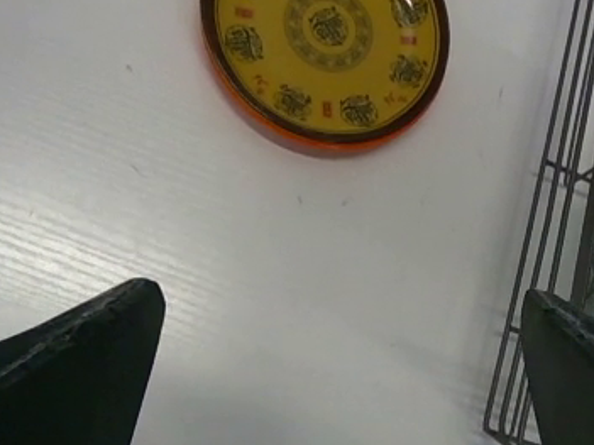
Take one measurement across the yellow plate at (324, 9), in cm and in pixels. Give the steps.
Real span ≈ 14.9 cm
Edges: (202, 21), (447, 21)
Span in the image = 447 - 202 = 245 px
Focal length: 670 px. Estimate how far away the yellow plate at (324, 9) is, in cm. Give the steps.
Distance from the camera = focal length · real span / span in the image = 670 · 14.9 / 245 = 40.7 cm
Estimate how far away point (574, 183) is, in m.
0.436
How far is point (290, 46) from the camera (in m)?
0.383
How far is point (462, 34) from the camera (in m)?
0.434
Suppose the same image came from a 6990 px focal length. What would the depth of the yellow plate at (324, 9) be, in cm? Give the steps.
Distance from the camera = focal length · real span / span in the image = 6990 · 14.9 / 245 = 425.1 cm
